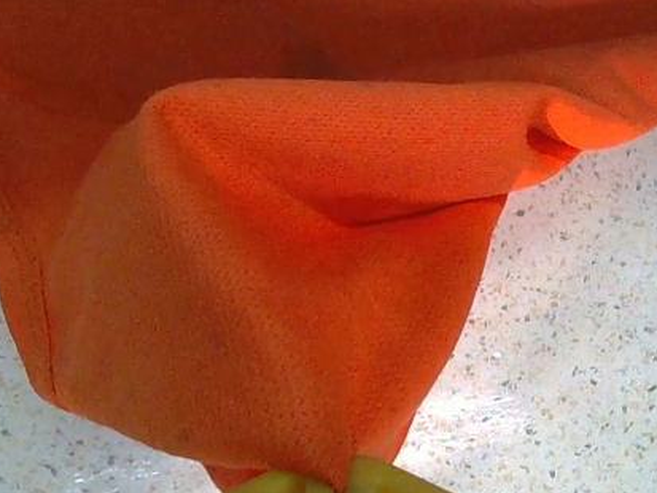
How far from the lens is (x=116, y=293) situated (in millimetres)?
144

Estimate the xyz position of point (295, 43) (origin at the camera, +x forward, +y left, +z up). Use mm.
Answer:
(234, 12, 76)

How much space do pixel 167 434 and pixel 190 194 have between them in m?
0.052

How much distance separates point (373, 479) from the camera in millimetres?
81

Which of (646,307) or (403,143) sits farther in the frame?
(646,307)

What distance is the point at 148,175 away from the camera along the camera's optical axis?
0.465 feet

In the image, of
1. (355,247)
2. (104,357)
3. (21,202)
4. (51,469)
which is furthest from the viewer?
(51,469)

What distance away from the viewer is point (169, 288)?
0.132 m

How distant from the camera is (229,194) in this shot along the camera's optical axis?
150mm

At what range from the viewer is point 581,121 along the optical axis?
19.1cm

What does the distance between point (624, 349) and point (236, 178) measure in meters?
0.216

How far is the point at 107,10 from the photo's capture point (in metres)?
0.216

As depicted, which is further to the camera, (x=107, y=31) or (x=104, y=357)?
(x=107, y=31)

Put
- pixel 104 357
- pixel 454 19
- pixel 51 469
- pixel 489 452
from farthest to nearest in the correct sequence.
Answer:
pixel 489 452 → pixel 454 19 → pixel 51 469 → pixel 104 357

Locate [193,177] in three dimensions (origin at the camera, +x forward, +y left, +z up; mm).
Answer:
(144, 31, 16)

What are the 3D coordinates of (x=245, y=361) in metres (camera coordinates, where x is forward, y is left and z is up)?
(0.116, 0.016, -0.022)

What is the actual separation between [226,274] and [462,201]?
0.086m

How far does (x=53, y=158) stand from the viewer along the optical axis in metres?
0.205

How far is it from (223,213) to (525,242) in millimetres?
168

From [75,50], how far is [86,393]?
12.3cm

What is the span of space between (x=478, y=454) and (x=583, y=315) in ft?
0.256

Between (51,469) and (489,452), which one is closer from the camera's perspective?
(51,469)

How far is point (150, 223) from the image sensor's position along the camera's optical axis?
0.139 metres
